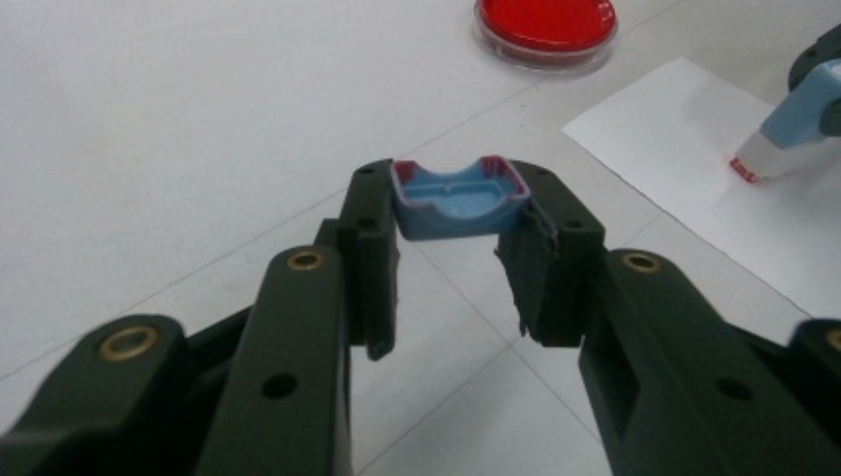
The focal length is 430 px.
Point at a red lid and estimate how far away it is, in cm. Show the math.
Pixel: (548, 24)
Endpoints: (486, 25), (613, 25)
Span in the image = 613 - 486 = 127 px
Real span ~ 7.0 cm
Distance = focal length * real span / span in the image = 430 * 7.0 / 127 = 23.7 cm
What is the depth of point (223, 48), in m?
0.235
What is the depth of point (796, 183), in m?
0.189
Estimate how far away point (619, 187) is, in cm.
18.5
